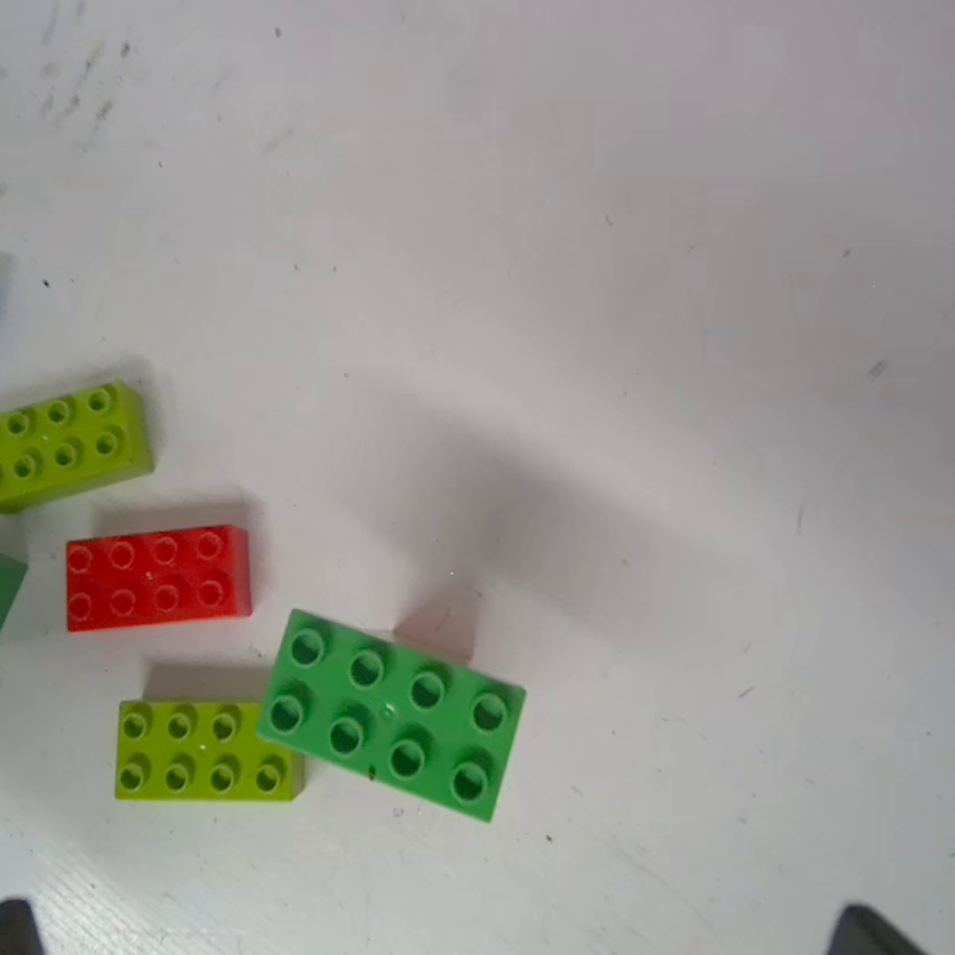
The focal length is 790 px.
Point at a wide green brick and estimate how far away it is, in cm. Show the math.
Location: (409, 719)
Edge pixels: (274, 670), (508, 756)
Apparent span = √((508 - 274)² + (756 - 670)²) = 249 px
True span ≈ 6.3 cm
Distance = focal length × true span / apparent span = 790 × 6.3 / 249 = 20.0 cm
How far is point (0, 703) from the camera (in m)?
0.31
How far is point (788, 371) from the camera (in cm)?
30.4
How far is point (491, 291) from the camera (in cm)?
31.8
